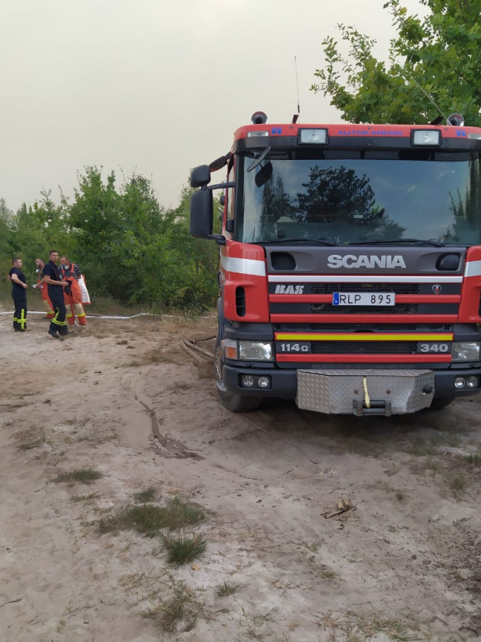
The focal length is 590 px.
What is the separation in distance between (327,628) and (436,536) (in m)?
1.26

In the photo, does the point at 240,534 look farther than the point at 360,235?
No

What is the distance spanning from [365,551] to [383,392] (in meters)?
1.64

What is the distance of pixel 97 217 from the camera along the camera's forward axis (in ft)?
62.6

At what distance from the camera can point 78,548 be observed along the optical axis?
3.70 m

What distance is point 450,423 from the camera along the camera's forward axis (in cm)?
625

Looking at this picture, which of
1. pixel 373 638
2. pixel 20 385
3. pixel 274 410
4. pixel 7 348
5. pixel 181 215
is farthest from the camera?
pixel 181 215

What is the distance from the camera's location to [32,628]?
9.59 feet

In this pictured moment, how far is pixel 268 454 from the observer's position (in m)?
5.44

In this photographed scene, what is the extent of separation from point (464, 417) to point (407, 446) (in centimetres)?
133

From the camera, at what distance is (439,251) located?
16.6ft

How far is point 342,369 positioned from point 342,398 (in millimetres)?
273

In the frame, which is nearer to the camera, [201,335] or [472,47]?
[472,47]

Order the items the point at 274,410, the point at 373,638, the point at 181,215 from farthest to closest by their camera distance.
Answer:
the point at 181,215, the point at 274,410, the point at 373,638

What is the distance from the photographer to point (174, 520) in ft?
13.1

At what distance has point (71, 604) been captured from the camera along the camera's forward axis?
3108mm

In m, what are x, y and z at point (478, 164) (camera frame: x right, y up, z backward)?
(2.17, 1.43, -5.41)

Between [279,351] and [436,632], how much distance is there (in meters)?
2.70

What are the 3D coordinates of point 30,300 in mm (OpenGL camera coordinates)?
(-7348, 717, -20971)

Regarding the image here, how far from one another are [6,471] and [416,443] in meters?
3.71

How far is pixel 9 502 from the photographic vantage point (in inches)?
175

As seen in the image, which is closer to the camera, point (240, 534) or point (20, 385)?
point (240, 534)

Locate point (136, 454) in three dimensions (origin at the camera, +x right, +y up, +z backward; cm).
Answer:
(-95, -122, -546)
